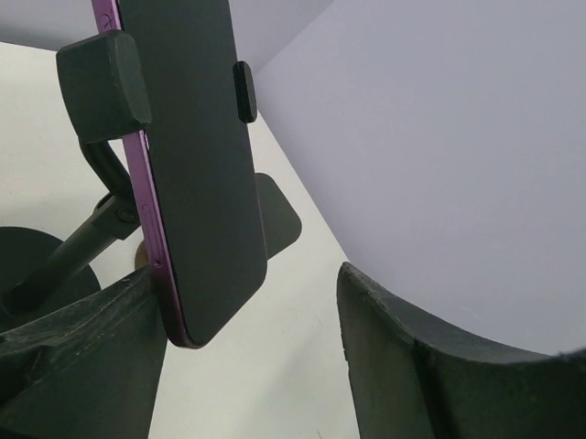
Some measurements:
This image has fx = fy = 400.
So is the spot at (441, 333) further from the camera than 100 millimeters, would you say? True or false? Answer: false
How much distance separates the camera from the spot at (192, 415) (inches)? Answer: Roughly 12 inches from the viewpoint.
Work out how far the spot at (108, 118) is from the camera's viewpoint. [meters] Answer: Its depth is about 0.10 meters.
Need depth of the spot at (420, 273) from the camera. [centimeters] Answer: Somewhere near 68 centimeters.
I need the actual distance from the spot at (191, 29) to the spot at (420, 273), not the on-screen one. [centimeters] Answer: Close to 63 centimeters.
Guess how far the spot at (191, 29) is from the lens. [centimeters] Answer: The depth is 13 centimeters.
